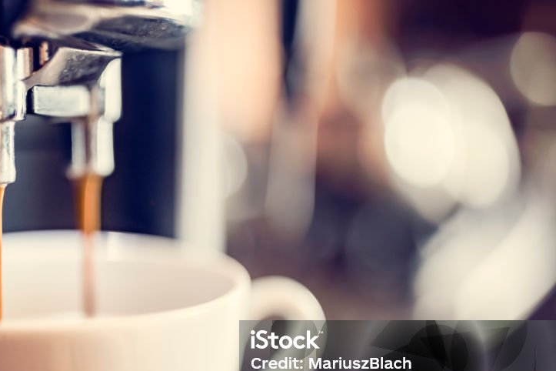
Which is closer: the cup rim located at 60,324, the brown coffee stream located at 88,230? the cup rim
